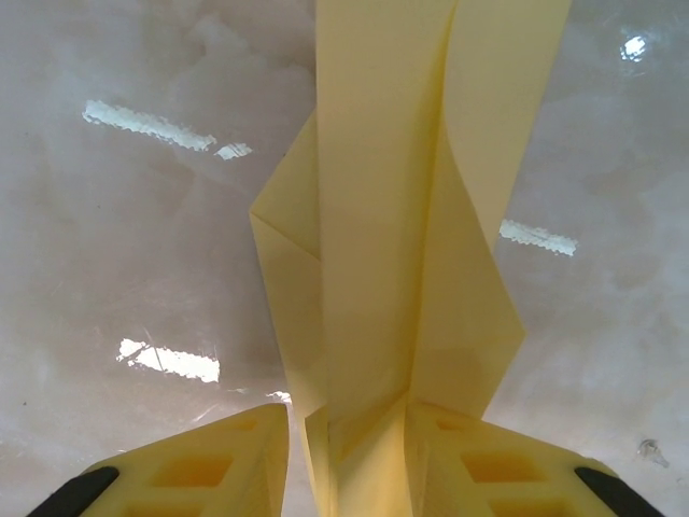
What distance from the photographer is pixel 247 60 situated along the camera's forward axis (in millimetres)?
89

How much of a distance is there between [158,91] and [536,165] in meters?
0.086

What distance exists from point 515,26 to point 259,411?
0.315 ft

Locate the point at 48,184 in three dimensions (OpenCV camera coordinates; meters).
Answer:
(-0.065, -0.017, 0.092)

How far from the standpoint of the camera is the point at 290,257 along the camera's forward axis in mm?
98

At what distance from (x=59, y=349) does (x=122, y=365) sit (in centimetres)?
1.5

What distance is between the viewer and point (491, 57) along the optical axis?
0.296ft

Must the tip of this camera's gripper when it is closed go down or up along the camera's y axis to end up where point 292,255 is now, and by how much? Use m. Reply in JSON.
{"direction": "up", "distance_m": 0.037}

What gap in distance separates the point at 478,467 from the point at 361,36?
0.086m

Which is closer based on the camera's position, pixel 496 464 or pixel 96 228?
pixel 496 464

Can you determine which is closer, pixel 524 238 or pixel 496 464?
pixel 496 464

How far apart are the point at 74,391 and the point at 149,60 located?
0.266ft

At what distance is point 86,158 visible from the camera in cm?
9.2

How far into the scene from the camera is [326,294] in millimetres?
99

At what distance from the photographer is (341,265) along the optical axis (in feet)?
0.318

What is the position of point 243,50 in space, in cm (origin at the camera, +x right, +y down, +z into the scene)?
(-2.1, -4.5, 8.8)

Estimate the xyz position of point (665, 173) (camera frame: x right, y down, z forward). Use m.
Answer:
(0.077, -0.021, 0.101)

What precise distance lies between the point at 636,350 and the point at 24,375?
0.519ft

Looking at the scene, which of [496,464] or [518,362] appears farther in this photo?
[518,362]

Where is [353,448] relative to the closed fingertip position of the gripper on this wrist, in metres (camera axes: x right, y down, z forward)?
(0.002, 0.010, 0.010)

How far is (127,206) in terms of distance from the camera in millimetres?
95

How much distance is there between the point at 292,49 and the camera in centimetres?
8.9

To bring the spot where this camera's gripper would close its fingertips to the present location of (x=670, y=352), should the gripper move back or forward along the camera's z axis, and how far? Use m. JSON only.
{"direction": "forward", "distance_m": 0.020}

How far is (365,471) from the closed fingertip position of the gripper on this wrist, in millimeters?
20

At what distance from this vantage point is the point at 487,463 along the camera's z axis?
0.232 ft
